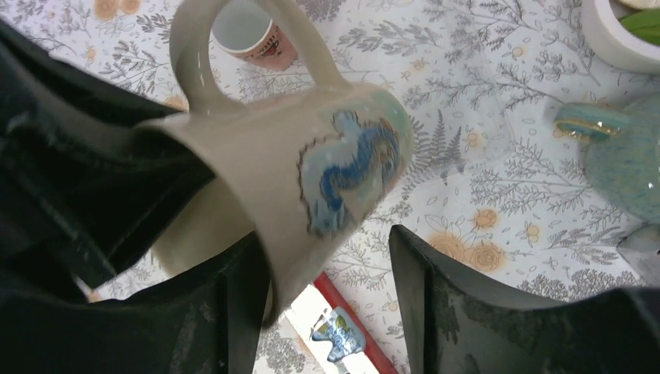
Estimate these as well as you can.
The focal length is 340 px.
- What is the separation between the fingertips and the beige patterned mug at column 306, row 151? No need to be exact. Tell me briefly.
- Estimated at 4 cm.
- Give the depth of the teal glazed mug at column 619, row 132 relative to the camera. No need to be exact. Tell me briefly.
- Estimated at 26 cm.
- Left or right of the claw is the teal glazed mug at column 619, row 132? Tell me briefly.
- I'd say right.
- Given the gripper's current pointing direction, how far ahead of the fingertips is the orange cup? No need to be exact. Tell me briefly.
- About 22 cm, forward only.
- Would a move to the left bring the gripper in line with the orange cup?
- yes
